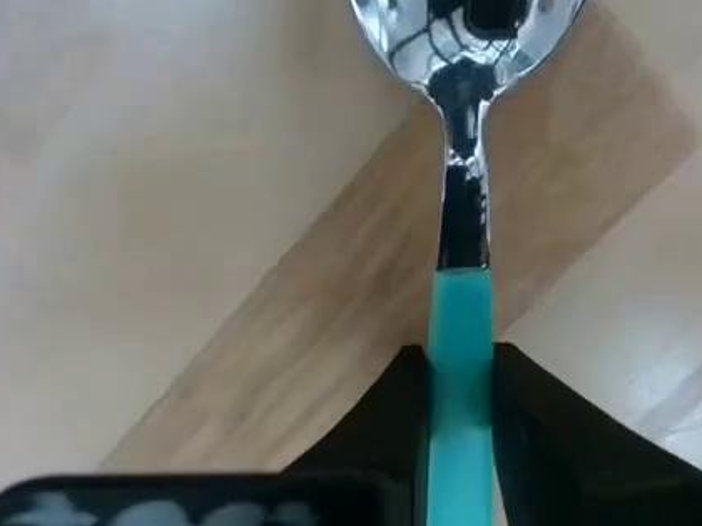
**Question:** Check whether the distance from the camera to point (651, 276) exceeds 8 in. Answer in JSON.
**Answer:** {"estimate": false}

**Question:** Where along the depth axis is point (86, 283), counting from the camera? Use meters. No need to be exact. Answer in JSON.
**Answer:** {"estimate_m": 0.11}

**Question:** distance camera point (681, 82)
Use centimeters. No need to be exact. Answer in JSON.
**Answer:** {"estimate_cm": 10}

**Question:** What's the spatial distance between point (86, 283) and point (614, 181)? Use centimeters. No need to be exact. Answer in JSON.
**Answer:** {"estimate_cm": 11}

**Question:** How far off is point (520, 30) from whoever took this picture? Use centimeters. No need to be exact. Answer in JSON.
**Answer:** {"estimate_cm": 8}

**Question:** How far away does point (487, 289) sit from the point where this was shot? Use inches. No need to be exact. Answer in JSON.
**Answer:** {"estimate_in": 4}

